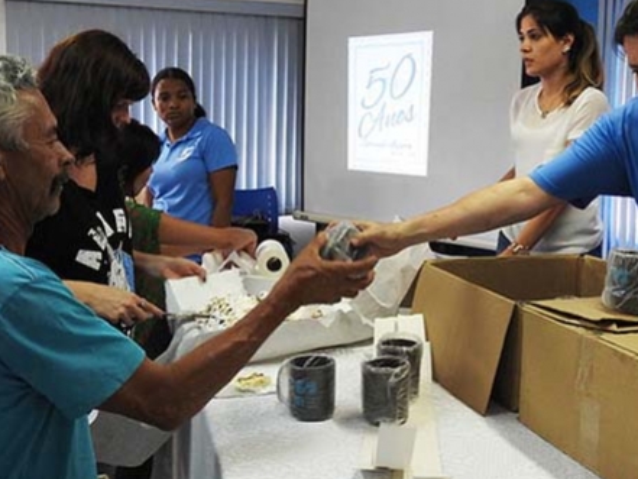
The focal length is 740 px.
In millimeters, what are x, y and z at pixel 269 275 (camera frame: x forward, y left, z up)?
(2013, 128, -95)

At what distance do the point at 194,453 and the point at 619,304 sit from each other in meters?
0.81

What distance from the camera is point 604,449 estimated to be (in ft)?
3.35

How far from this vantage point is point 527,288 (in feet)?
5.15

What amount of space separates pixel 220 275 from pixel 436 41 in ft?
8.67

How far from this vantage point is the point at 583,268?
5.11ft

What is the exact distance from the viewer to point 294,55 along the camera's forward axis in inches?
197

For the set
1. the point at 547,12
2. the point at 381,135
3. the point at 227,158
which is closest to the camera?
the point at 547,12

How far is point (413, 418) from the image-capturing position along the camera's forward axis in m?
1.23

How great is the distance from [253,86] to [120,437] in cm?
350

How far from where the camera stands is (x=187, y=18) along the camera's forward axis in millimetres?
4781

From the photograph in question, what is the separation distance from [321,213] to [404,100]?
95cm

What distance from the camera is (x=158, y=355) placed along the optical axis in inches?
87.1

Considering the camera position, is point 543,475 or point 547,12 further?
point 547,12

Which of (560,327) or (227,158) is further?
(227,158)

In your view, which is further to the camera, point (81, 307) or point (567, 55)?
point (567, 55)

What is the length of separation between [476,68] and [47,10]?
263cm

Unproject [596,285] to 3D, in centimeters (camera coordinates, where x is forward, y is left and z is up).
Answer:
(152, -59, -10)

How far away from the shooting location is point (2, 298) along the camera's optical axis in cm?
94

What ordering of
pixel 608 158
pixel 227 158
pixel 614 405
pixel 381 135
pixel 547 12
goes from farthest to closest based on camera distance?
pixel 381 135 > pixel 227 158 > pixel 547 12 > pixel 608 158 > pixel 614 405

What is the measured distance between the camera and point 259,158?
5.01m

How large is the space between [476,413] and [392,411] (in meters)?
0.16

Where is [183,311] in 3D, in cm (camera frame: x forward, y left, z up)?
(177, 31, -16)
